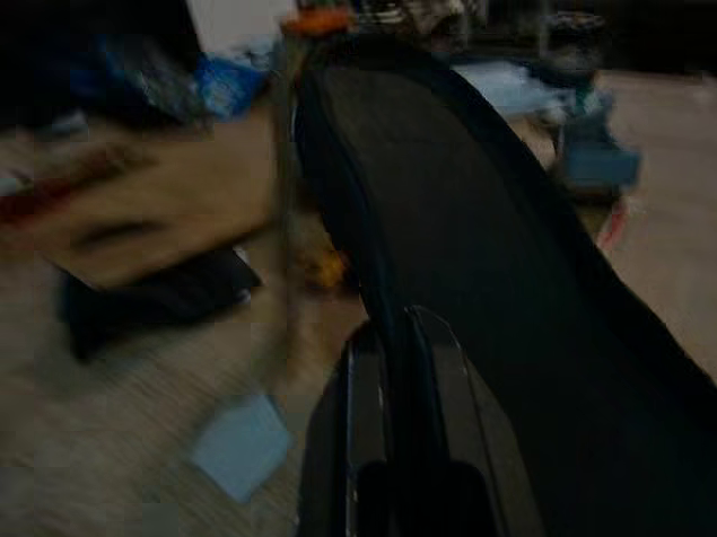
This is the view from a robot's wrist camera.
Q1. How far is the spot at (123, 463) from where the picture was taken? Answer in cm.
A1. 19

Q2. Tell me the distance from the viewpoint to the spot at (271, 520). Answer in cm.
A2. 17

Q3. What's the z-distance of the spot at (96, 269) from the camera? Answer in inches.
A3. 10

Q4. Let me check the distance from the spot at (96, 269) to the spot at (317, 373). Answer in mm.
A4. 141

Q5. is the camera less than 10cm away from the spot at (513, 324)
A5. nope

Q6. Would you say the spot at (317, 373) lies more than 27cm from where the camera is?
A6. nope

